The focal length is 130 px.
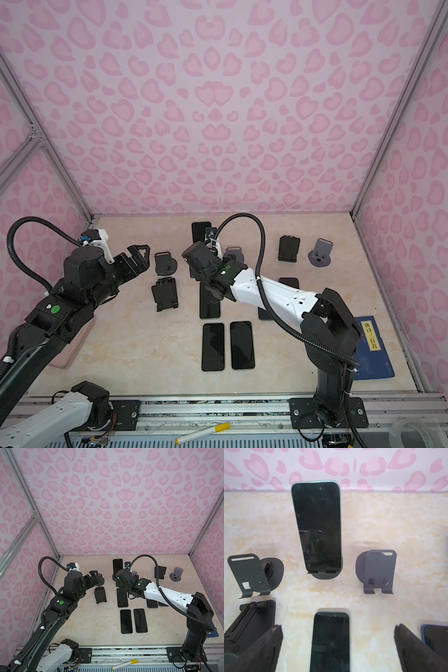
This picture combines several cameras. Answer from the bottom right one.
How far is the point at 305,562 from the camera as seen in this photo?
0.785 feet

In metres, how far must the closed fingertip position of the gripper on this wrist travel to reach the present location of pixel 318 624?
0.169

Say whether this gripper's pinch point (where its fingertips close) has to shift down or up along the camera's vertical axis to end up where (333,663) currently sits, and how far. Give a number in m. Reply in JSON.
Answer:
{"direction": "down", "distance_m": 0.120}

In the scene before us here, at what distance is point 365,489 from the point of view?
1.388 feet

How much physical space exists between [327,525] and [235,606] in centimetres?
26.8

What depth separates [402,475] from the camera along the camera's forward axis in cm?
37.8

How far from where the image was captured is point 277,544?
341 millimetres

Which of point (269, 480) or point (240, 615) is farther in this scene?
point (269, 480)

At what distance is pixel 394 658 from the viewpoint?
0.222 meters

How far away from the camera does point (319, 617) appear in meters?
0.250

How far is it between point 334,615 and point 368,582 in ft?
0.303

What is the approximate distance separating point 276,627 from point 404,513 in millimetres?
392

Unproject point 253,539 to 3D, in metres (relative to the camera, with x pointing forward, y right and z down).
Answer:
(0.353, -0.231, -0.054)

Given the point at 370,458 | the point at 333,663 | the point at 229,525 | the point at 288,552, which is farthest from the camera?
the point at 229,525

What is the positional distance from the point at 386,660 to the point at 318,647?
0.125m

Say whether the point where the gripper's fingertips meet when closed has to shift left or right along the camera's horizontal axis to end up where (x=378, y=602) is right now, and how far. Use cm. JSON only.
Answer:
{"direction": "right", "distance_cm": 9.0}

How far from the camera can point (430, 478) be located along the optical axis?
1.231 feet

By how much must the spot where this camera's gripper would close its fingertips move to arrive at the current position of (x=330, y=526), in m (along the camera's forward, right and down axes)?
(0.107, -0.009, -0.101)

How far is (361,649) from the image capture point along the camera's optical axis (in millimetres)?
231

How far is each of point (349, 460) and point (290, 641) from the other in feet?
1.472

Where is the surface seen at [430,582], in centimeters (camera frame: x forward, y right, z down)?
(27.2, 20.7, 4.6)

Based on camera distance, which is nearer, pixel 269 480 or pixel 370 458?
pixel 370 458

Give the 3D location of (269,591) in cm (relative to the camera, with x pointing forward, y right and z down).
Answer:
(26.1, -13.7, 6.2)

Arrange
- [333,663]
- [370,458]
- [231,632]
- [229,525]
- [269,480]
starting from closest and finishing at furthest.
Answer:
[231,632], [333,663], [370,458], [229,525], [269,480]

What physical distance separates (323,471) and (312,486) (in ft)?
0.890

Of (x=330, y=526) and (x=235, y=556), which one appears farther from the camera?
(x=235, y=556)

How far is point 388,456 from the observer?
1.114 ft
